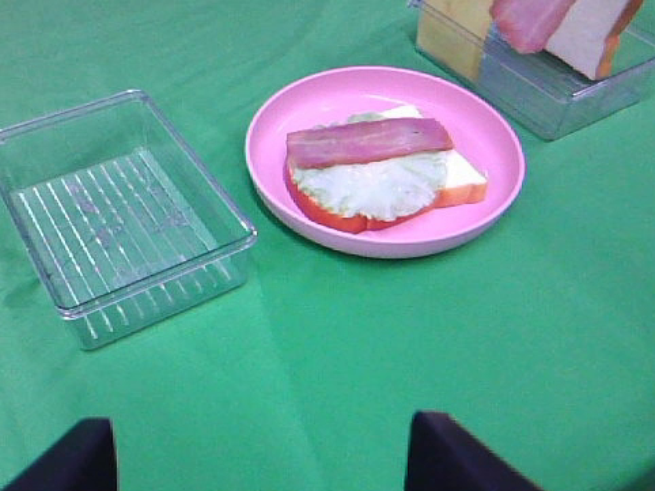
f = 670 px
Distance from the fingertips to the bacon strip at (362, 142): 42.6 cm.
